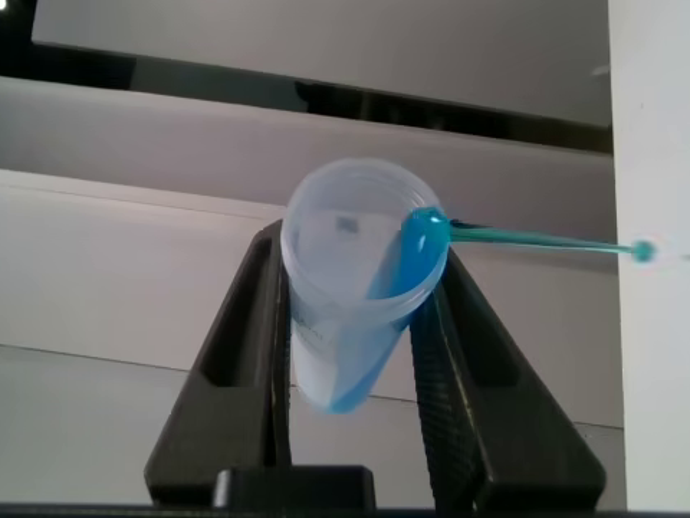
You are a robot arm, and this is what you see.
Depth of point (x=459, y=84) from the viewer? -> 143.1 cm
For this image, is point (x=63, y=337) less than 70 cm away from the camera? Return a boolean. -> false
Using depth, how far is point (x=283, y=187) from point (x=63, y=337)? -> 61.4 cm
